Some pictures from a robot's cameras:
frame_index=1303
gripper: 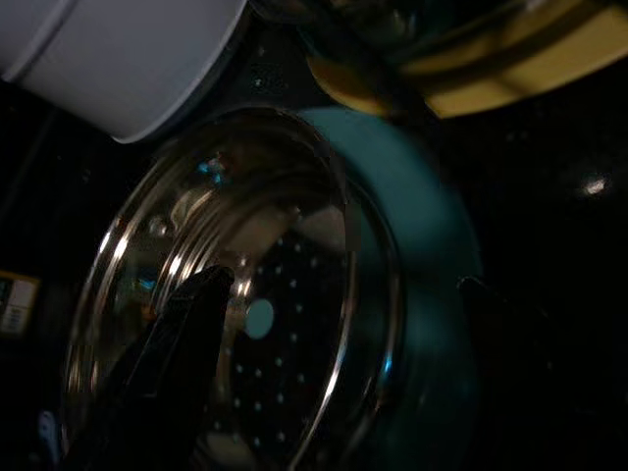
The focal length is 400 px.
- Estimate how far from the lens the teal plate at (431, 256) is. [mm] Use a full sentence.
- In camera coordinates, the teal plate at (431, 256) has a depth of 151 mm.
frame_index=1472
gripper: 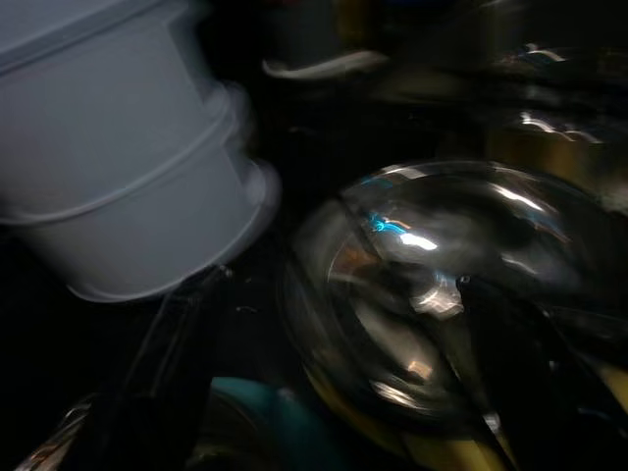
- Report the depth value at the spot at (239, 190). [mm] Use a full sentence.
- The distance from the camera to the spot at (239, 190) comes out to 383 mm.
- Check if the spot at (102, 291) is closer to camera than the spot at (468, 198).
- no
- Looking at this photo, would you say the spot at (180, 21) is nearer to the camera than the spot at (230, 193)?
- yes
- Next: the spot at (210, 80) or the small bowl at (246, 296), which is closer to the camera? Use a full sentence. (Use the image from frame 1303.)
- Looking at the spot at (210, 80) and the small bowl at (246, 296), the camera sits closer to the small bowl at (246, 296).
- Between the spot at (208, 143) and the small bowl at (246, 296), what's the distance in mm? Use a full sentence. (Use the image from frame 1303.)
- The estimated distance from the small bowl at (246, 296) to the spot at (208, 143) is 82 mm.
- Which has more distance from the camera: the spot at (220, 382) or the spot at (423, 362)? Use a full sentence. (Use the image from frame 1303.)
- From the camera's viewpoint, the farther of the spot at (423, 362) and the spot at (220, 382) is the spot at (220, 382).
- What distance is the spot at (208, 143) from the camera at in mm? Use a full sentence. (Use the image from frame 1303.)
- Looking through the camera, the spot at (208, 143) is about 202 mm away.
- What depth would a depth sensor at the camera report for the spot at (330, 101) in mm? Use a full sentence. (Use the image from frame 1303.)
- The spot at (330, 101) sits 241 mm from the camera.
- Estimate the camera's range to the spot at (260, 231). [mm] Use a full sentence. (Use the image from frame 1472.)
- The spot at (260, 231) has a depth from the camera of 398 mm.
